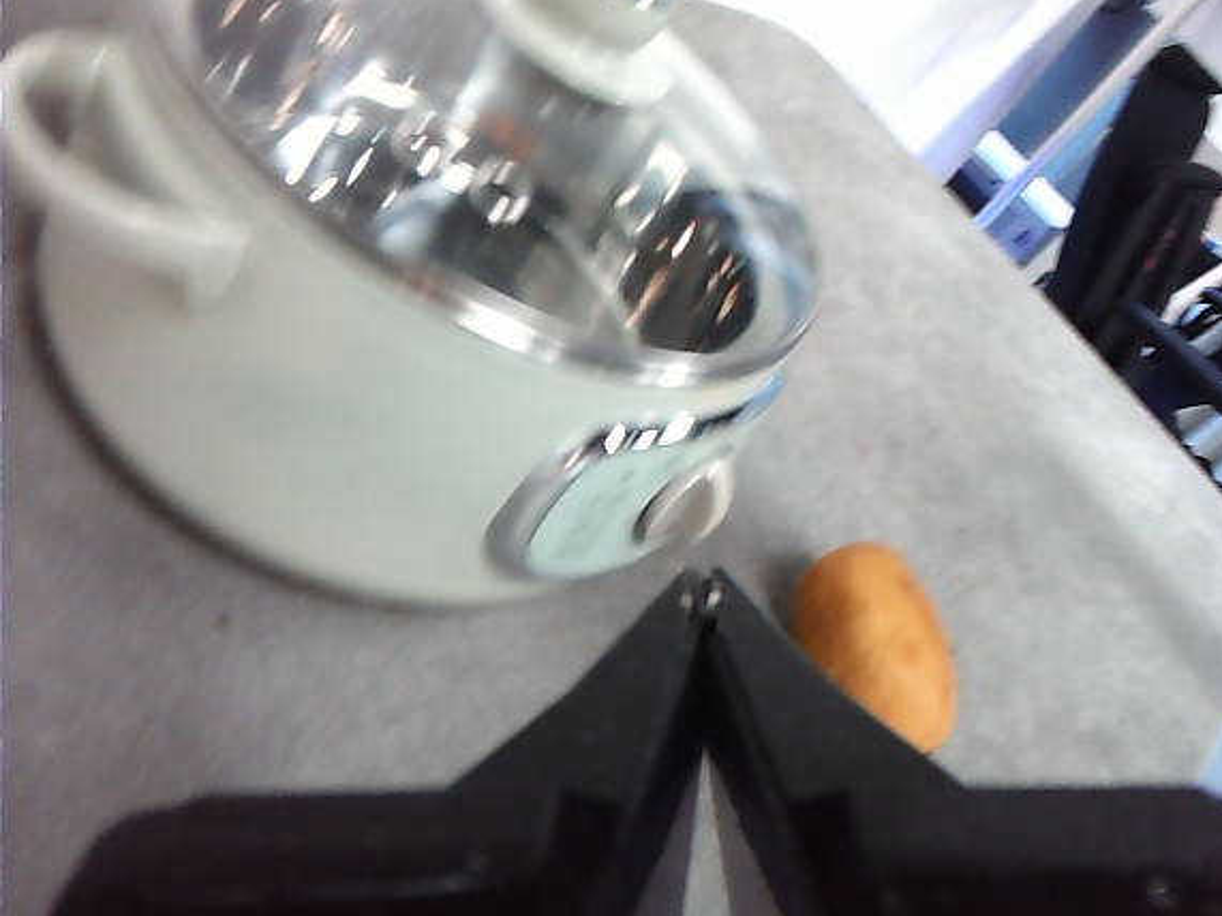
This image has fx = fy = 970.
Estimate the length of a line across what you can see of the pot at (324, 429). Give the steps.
Physical size ≈ 26.9 cm
Edges: (37, 248), (814, 248)
Apparent size = 814 − 37 = 777 px
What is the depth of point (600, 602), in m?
0.395
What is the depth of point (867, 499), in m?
0.555
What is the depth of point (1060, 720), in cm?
51.7
